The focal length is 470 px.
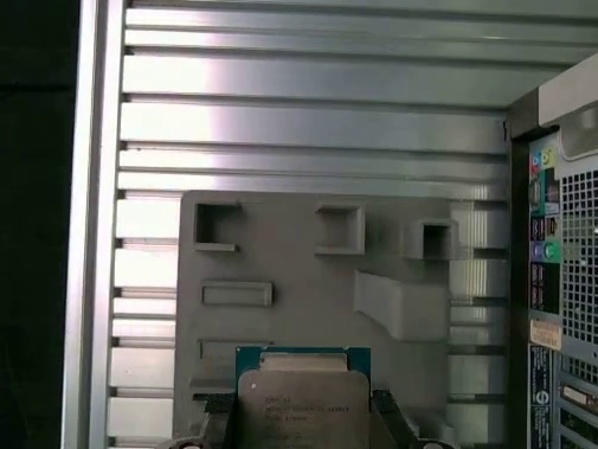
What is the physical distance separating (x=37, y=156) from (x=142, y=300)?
1.01m

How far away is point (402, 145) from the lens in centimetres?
39.5

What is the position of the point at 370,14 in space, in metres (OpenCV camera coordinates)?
(0.059, -0.176, 0.398)

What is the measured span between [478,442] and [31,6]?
141.4 cm

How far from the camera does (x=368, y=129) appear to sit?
39.4 centimetres

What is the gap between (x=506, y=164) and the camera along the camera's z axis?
0.40 metres

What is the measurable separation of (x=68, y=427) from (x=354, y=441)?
0.31 meters

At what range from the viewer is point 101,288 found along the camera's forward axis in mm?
371

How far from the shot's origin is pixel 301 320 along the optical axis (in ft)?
1.23

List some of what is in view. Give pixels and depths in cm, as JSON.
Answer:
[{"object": "flat square silver-topped cpu", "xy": [302, 423], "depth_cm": 15.0}, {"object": "grey plastic fixture plate", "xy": [288, 260], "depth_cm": 37.7}]

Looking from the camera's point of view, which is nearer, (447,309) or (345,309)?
(447,309)

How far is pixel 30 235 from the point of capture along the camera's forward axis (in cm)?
117.7

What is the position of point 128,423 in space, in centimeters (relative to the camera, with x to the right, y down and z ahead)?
(-13.7, 16.0, 36.8)

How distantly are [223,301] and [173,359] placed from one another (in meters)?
0.07

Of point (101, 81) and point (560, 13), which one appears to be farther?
point (560, 13)

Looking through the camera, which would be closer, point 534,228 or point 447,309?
point 447,309

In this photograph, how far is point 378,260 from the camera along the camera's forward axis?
0.38 meters

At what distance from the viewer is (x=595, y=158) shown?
309 millimetres
